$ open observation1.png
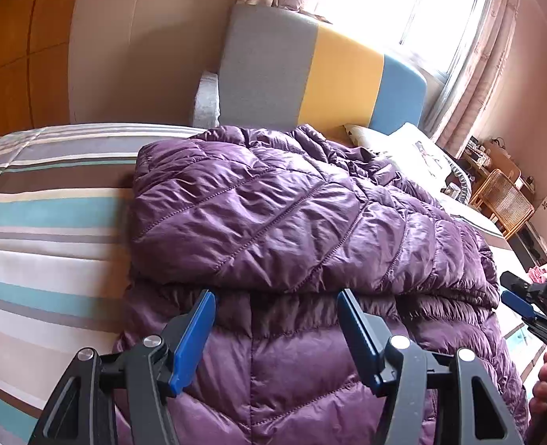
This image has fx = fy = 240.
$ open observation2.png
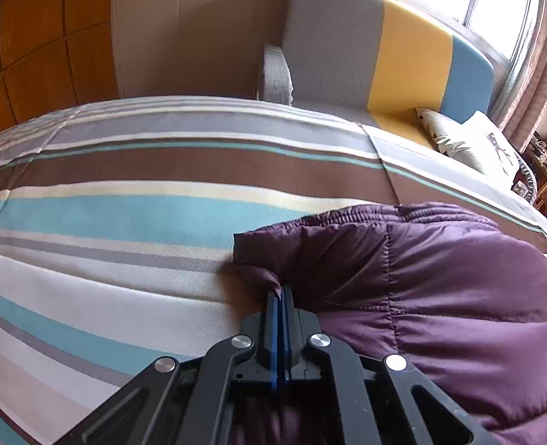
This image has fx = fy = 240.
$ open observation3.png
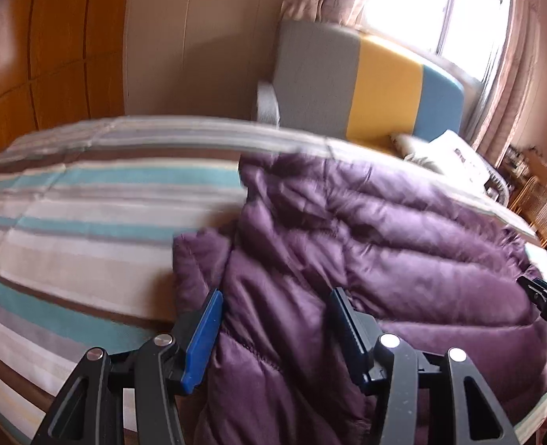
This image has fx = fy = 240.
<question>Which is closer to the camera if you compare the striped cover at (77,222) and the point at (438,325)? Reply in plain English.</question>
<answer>The point at (438,325) is closer.</answer>
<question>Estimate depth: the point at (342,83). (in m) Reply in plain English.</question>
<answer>Somewhere near 0.907 m.</answer>
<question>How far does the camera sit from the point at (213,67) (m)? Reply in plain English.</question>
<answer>Approximately 1.057 m.</answer>
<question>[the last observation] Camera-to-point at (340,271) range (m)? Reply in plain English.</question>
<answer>0.138 m from the camera.</answer>
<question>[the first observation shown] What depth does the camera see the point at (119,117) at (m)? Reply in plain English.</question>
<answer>1.032 m.</answer>
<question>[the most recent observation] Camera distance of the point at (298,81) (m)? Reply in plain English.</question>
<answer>Roughly 0.897 m.</answer>
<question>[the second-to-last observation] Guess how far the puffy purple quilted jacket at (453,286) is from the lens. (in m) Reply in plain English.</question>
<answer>0.104 m.</answer>
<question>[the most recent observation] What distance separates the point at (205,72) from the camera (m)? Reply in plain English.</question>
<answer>Estimated at 1.069 m.</answer>
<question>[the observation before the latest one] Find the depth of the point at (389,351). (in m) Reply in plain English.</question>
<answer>0.094 m.</answer>
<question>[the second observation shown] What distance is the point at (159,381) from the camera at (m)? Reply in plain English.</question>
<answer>0.055 m or so.</answer>
